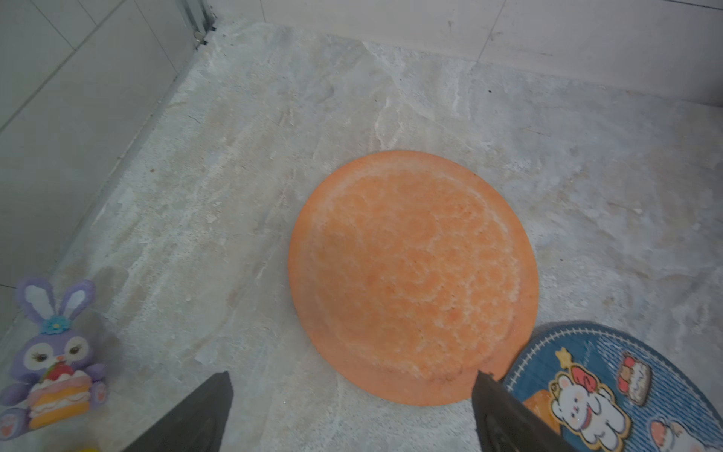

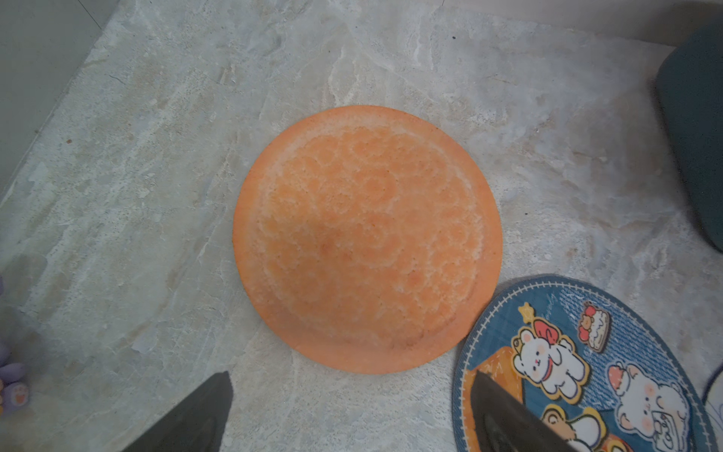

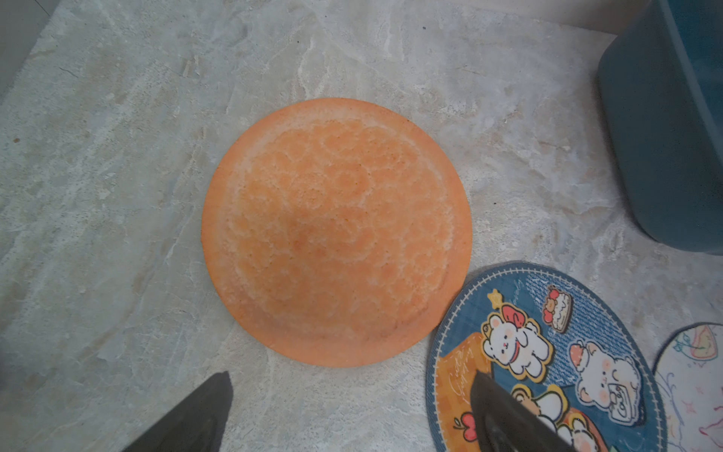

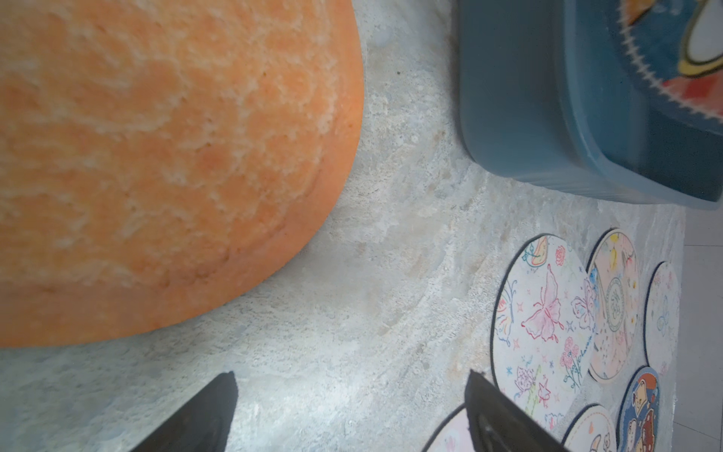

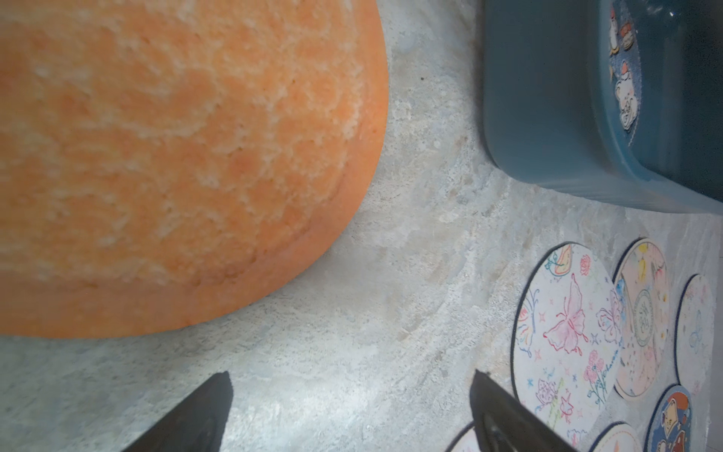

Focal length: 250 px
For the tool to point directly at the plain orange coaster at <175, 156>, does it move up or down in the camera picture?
Up.
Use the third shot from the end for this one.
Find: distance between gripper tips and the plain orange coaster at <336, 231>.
10.8 cm.
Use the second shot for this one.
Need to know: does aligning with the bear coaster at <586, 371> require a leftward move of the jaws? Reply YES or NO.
NO.
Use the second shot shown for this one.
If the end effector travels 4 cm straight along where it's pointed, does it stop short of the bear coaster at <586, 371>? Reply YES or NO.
YES.
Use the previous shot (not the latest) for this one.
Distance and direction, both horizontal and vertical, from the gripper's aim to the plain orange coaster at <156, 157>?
Left: 7.1 cm / up: 7.0 cm.
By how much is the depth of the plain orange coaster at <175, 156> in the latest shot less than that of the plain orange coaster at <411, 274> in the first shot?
11.2 cm.
